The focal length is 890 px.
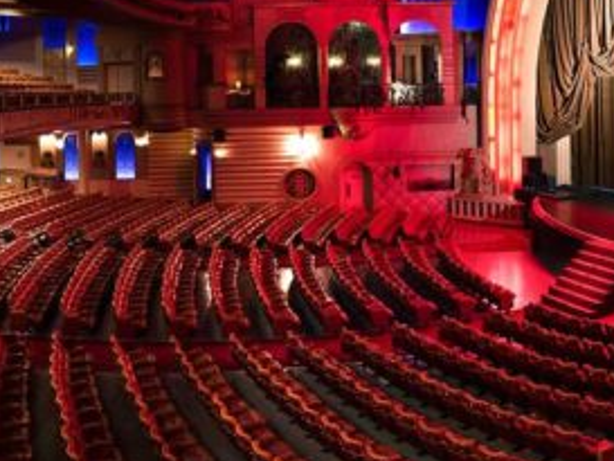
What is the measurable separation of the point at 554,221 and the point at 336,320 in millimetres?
6285

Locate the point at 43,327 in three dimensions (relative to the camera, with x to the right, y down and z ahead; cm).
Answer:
(-371, 129, 1256)

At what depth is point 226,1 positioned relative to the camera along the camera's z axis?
953 inches

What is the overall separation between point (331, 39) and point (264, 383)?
51.5 feet

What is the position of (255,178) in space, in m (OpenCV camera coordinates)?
(-1.47, -1.51, 24.17)

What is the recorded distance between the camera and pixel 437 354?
11.1 metres

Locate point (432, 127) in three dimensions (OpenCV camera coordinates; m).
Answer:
(3.36, -2.91, 24.03)

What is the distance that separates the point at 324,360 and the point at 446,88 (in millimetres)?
14356

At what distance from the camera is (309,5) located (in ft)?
77.7

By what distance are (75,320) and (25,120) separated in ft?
22.4

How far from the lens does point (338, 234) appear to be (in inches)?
794

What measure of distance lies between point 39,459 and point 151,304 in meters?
5.97

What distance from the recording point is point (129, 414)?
934cm

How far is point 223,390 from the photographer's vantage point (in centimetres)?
963

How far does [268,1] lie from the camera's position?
2409 centimetres

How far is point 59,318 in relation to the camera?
12.5 meters

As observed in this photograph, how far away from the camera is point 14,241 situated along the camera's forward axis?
16.1 meters

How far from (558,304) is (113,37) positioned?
17012 millimetres
